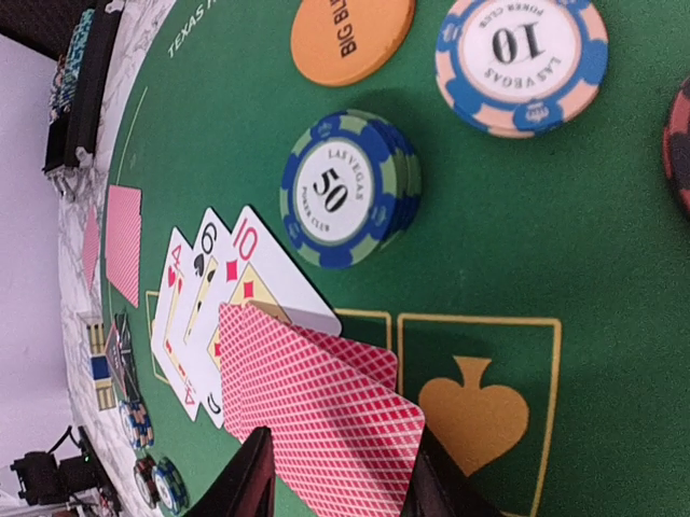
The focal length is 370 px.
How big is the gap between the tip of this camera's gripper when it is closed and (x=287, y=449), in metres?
0.034

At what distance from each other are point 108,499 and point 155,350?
459 millimetres

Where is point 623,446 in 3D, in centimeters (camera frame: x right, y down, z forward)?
(6.5, 4.3, 5.8)

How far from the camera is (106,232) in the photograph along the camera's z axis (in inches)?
11.19

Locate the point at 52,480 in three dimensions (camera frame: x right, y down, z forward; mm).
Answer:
(-442, 351, 385)

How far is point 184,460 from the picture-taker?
0.648 ft

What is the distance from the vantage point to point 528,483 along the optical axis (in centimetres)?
7.3

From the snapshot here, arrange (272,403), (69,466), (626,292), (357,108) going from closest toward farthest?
1. (626,292)
2. (357,108)
3. (272,403)
4. (69,466)

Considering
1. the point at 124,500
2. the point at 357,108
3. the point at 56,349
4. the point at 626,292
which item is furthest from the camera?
the point at 56,349

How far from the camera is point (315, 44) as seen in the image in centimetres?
11.0

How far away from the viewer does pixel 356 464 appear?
93 millimetres

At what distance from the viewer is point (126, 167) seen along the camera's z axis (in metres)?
0.243

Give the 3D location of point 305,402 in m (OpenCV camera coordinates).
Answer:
(-0.010, 0.046, 0.110)

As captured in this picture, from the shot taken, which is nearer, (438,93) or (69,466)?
(438,93)

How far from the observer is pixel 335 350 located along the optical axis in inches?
4.36

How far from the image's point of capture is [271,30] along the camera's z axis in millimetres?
131

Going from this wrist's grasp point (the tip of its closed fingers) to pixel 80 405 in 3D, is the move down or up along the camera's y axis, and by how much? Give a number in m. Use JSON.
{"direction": "down", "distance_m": 0.208}

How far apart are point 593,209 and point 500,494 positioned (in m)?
0.075

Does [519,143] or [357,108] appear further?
[357,108]

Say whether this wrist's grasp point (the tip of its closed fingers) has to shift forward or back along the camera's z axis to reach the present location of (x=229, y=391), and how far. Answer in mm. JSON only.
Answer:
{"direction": "forward", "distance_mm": 60}

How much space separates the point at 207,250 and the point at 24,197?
61.6 cm

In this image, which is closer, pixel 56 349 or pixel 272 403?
pixel 272 403

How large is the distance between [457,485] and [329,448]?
48 millimetres

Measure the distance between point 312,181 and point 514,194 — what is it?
0.052 m

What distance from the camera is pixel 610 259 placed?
6.3 cm

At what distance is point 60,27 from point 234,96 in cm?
52.2

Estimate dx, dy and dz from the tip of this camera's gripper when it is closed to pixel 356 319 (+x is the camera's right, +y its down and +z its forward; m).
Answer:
(0.005, -0.033, 0.014)
